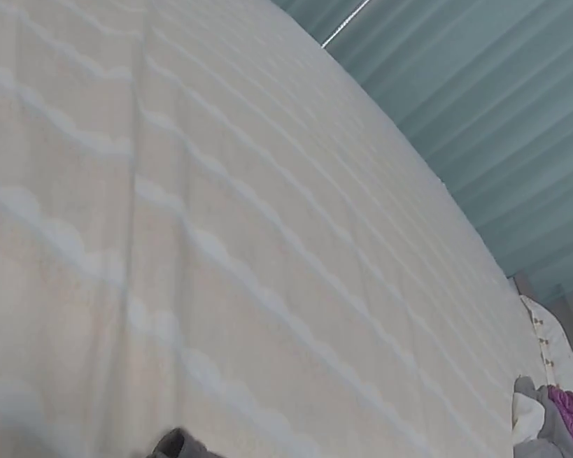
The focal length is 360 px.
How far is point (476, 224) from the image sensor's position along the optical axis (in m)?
1.631

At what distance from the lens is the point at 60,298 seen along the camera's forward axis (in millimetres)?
140

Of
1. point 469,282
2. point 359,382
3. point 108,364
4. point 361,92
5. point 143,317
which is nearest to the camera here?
point 108,364

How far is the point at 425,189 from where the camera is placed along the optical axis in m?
0.877

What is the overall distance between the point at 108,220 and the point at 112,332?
2.60 inches

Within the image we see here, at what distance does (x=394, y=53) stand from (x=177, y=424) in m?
1.504

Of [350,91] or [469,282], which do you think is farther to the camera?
[350,91]

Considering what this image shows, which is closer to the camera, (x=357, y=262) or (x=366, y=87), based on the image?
(x=357, y=262)

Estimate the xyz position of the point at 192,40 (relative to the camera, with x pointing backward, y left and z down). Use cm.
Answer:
(-43.5, 10.5, -23.8)

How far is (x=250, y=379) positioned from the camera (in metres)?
0.193

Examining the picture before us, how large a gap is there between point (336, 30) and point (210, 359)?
1456mm

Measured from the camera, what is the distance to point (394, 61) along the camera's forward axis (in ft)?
4.510

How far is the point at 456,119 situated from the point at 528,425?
1200 mm

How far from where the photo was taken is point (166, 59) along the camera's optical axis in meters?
0.355

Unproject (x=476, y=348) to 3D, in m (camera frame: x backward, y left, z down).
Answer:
(-0.554, -0.316, 0.176)

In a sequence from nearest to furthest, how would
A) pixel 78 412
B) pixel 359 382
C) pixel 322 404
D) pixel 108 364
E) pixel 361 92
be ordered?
pixel 78 412
pixel 108 364
pixel 322 404
pixel 359 382
pixel 361 92

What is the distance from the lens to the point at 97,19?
323 millimetres

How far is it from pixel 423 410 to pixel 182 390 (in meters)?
0.267

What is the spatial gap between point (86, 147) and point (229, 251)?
11.3cm

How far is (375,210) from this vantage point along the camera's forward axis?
1.671 ft

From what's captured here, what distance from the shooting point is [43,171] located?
0.174 m

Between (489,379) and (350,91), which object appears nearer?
(489,379)

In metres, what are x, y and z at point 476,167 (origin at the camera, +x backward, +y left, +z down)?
(-1.504, -0.786, -0.278)
